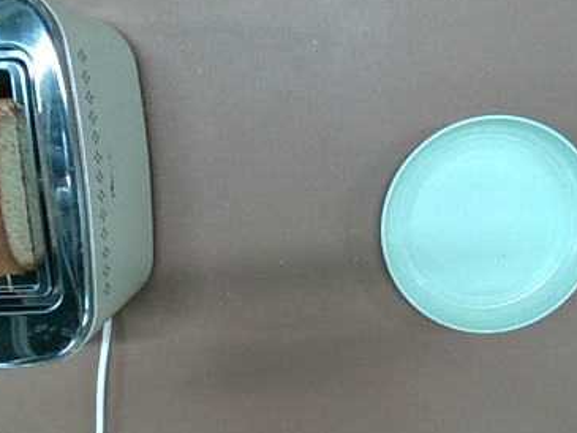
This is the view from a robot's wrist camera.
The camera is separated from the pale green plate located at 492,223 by 56.1 centimeters.
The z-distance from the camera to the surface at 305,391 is 59.5 centimeters.
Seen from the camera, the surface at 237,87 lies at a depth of 55.6 centimeters.
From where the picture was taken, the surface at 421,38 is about 54.4 centimeters away.
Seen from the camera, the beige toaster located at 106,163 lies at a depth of 44.2 centimeters.
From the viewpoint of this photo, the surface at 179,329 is 59.0 centimeters away.
